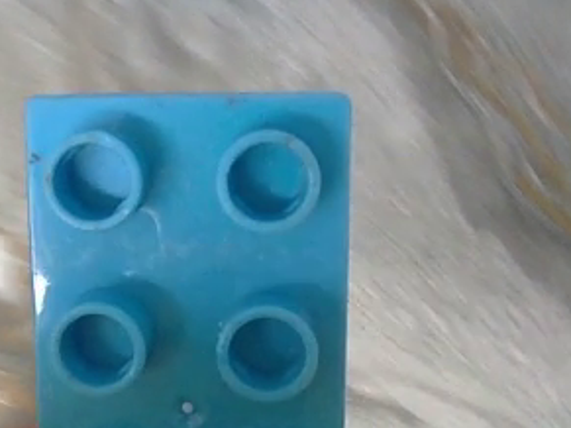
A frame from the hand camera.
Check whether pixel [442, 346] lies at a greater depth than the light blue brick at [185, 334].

Yes.

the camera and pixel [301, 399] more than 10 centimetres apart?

No.

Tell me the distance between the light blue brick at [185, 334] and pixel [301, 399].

0.5 inches.

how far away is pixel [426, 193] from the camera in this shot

8.9 inches.

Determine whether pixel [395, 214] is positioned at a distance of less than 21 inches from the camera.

Yes.

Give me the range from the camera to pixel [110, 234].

2.9 inches.

